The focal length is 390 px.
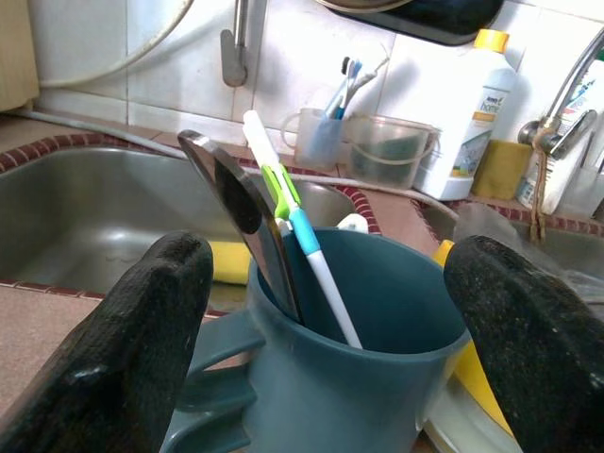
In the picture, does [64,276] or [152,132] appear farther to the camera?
[152,132]

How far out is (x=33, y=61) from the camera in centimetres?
52.0

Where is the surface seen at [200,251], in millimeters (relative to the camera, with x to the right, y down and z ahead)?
(-26, 7, 95)

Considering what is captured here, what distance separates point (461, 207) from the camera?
0.552 metres

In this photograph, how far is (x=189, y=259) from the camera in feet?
0.284

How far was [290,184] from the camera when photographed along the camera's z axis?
0.159 meters

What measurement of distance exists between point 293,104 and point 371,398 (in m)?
0.520

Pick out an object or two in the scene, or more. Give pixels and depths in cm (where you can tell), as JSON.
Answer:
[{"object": "toothbrush", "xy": [299, 234], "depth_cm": 15.7}, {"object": "metal spoon", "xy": [243, 209]}]

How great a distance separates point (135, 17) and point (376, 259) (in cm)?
53.4

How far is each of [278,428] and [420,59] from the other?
21.88 inches

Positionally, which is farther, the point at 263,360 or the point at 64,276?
the point at 64,276

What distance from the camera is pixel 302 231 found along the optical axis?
0.157 metres

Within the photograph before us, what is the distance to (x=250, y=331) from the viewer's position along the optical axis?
129 millimetres

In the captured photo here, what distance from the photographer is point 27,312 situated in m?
0.216

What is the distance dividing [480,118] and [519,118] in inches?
5.54

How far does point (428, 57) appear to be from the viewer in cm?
55.5

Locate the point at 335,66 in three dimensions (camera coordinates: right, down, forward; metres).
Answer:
(0.046, -0.232, 0.559)

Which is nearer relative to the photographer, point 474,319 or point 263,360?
point 474,319
